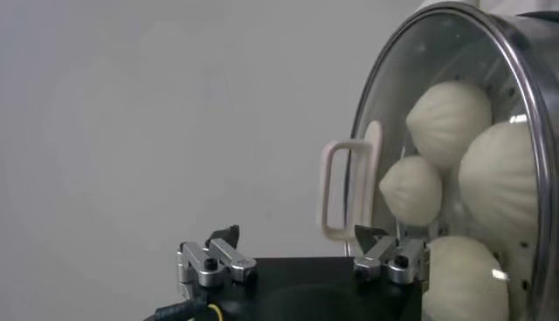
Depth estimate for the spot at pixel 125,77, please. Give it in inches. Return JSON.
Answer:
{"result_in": 22.2}
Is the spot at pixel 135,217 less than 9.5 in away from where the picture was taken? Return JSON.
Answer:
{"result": false}
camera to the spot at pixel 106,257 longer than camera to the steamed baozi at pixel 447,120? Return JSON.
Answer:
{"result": true}
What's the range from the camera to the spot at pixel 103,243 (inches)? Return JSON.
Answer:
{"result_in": 22.2}
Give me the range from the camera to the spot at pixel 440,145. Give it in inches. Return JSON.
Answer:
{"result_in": 9.9}
